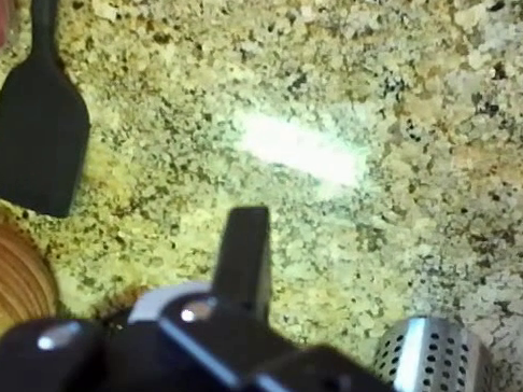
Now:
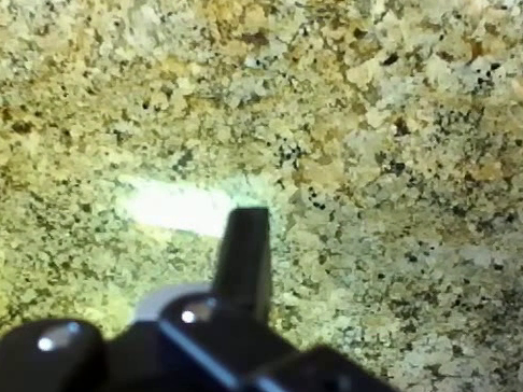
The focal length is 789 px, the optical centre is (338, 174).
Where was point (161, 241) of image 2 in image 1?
[269, 155]
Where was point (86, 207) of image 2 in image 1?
[208, 116]
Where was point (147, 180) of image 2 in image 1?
[264, 97]
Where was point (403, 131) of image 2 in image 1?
[500, 75]
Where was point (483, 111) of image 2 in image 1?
out of view
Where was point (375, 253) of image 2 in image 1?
[460, 188]
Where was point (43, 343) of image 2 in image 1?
on the gripper
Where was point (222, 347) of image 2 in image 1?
on the gripper
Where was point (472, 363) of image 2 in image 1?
out of view
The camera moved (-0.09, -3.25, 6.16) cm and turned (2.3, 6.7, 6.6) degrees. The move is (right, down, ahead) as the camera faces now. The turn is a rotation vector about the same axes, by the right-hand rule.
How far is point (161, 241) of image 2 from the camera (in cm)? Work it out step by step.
Same point in image 1: (269, 155)
Lens distortion: small
Corrected for the turn = (269, 155) rotated by (-2.3, -6.7, -6.6) degrees = (175, 200)
Shift in y = 200 - 241 = -41 px
Pixels from centre = 200 - 174 = 26 px
Depth = (focal length * move down - pixels from centre * move ahead) / shift = (789 * (-3.25) - 26 * 6.16) / (-41) = (-2564.25 - 160.16) / (-41) = -2724.41 / (-41) = 66.4 cm
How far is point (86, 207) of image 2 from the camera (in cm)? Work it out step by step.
Same point in image 1: (208, 116)
Lens distortion: small
Corrected for the turn = (208, 116) rotated by (-2.3, -6.7, -6.6) degrees = (107, 168)
Shift in y = 168 - 207 = -39 px
Pixels from centre = 168 - 174 = -6 px
Depth = (focal length * move down - pixels from centre * move ahead) / shift = (789 * (-3.25) - (-6) * 6.16) / (-39) = (-2564.25 - (-36.96)) / (-39) = -2527.29 / (-39) = 64.8 cm
